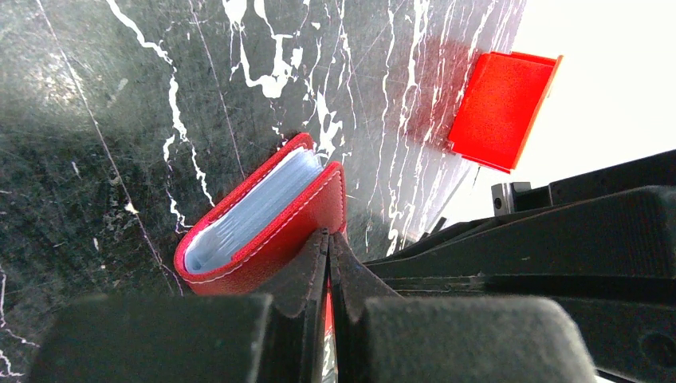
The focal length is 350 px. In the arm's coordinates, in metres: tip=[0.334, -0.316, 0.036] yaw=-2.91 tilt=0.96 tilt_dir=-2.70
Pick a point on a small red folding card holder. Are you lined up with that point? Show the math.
Small red folding card holder: pixel (316, 211)
Where the gripper would land if lowered straight down: (326, 235)
Error right in the image ≈ -0.007 m
Error up in the image ≈ 0.019 m
Image right, in the arm's axes = (cos(yaw), sin(yaw)) = (cos(-2.91), sin(-2.91)) = (-0.973, -0.230)
Image up, in the arm's axes = (-sin(yaw), cos(yaw)) = (0.230, -0.973)
Move = error right × image right + error up × image up = -0.007 × (-0.973, -0.230) + 0.019 × (0.230, -0.973) = (0.011, -0.017) m
Target = tip + move = (0.334, -0.316) + (0.011, -0.017) = (0.345, -0.333) m
Length of the move = √(0.011² + (-0.017)²) = 0.02025 m
Lined up (within 0.02 m)? 0.02025 ≥ 0.02, so no
